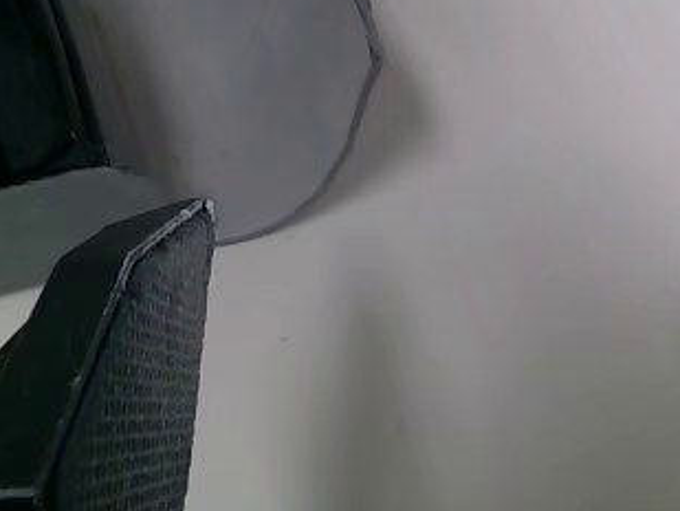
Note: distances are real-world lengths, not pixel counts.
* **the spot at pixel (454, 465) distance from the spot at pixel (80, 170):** 8.2 cm
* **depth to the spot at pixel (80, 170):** 13.9 cm
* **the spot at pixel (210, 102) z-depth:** 18.7 cm
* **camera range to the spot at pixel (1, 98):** 14.5 cm
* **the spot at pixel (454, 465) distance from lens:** 15.6 cm
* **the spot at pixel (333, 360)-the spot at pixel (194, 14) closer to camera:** The spot at pixel (333, 360)
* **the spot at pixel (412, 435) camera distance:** 15.8 cm
